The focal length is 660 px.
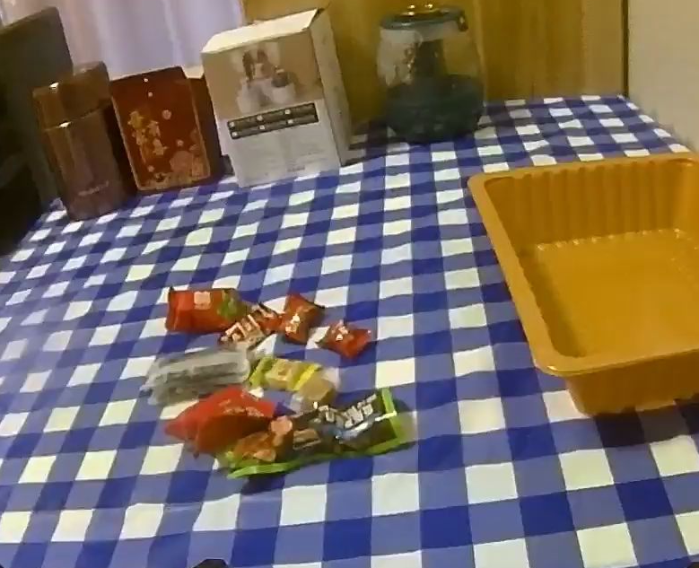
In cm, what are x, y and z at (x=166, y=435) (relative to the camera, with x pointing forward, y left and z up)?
(46.6, 13.4, -10.5)

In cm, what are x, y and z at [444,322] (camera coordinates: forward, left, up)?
(50.6, -7.2, -2.9)

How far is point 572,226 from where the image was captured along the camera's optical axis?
56.6 cm

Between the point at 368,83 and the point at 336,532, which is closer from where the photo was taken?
the point at 336,532

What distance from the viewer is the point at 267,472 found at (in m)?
0.402

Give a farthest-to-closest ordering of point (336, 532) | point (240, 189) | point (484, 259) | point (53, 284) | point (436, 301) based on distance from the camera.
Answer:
point (240, 189) → point (53, 284) → point (484, 259) → point (436, 301) → point (336, 532)

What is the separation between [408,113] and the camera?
817mm

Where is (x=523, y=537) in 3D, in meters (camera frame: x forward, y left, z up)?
(0.325, -0.090, -0.132)

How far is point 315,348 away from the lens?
0.513 m

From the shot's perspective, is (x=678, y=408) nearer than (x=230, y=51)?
Yes

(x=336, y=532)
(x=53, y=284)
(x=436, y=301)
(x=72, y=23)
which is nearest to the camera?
(x=336, y=532)

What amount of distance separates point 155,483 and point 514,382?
0.250 meters

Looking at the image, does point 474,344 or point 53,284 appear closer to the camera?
point 474,344

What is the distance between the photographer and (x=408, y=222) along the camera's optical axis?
66.3cm

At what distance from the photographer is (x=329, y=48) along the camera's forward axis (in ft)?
2.692

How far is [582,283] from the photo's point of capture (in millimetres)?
515

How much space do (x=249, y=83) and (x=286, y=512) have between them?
0.545m

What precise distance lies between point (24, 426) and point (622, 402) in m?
0.461

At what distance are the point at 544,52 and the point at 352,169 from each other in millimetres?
329

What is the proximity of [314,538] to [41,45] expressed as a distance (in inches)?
43.20

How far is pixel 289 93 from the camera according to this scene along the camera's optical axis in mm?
770

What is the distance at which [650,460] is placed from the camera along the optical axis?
34.8 cm

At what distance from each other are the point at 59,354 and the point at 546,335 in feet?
1.470
